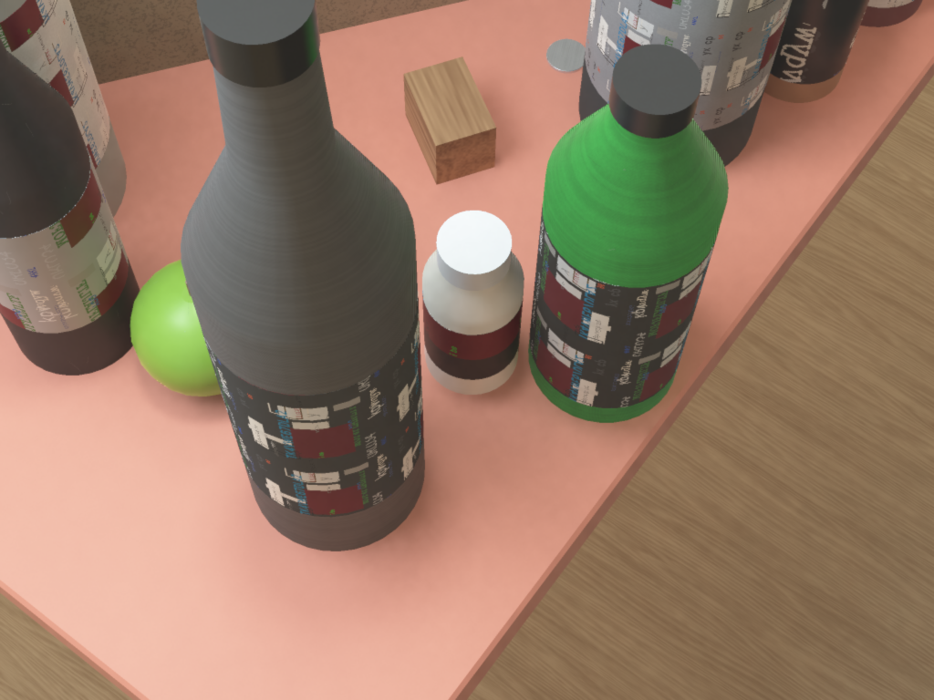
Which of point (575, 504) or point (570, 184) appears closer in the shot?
point (570, 184)

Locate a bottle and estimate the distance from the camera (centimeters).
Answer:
[472, 304], 58.8 centimeters

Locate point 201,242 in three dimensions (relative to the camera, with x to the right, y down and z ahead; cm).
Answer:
(-8.2, -3.3, 44.8)

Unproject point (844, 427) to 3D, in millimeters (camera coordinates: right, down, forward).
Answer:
(396, 82, 1524)

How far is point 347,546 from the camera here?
0.61m

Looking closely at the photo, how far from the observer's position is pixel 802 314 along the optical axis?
62.51 inches

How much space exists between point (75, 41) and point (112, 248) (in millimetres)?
88

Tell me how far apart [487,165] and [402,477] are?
0.19m

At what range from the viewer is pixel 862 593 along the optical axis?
1.44m

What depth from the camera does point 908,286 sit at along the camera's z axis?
1.61 meters

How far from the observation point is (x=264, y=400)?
1.619 feet

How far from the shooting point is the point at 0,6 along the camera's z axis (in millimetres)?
546

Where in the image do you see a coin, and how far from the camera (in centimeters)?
(565, 56), 74.1 centimeters

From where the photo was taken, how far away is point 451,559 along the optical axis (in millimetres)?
615

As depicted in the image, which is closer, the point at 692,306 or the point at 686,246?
the point at 686,246

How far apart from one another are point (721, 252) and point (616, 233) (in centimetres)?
18.2

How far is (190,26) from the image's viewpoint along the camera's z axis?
716 mm

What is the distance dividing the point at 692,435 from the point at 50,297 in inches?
39.99

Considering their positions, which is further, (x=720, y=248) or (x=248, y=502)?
(x=720, y=248)
